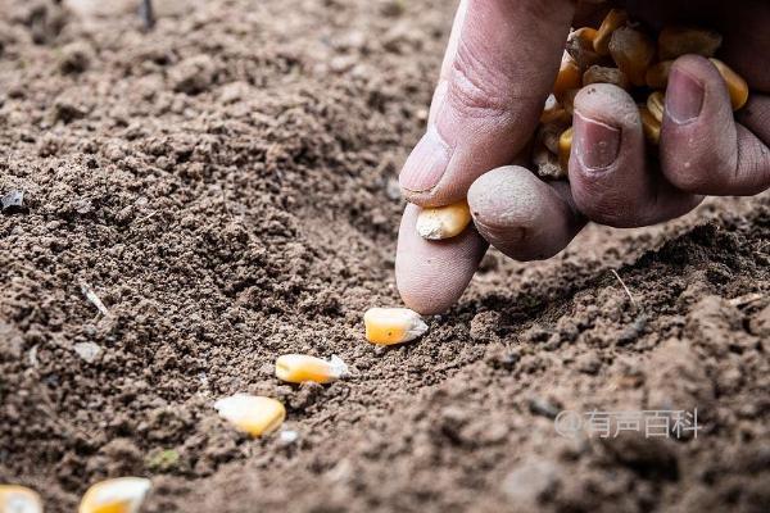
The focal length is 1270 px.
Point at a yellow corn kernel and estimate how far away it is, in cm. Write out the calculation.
Pixel: (252, 413)
Edges: (214, 405), (284, 418)
Apparent size = √((284 − 214)² + (418 − 405)²) = 71 px
Physical size ≈ 1.1 cm
Distance from the camera = focal length × physical size ÷ apparent size = 1270 × 1.1 ÷ 71 = 19.7 cm
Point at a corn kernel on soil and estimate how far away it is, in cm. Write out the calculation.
Pixel: (309, 368)
Edges: (276, 367), (348, 371)
Apparent size = √((348 − 276)² + (371 − 367)²) = 72 px
Physical size ≈ 1.2 cm
Distance from the camera = focal length × physical size ÷ apparent size = 1270 × 1.2 ÷ 72 = 21.2 cm
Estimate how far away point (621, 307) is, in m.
0.205
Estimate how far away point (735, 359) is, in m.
0.185
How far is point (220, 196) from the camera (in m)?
0.236
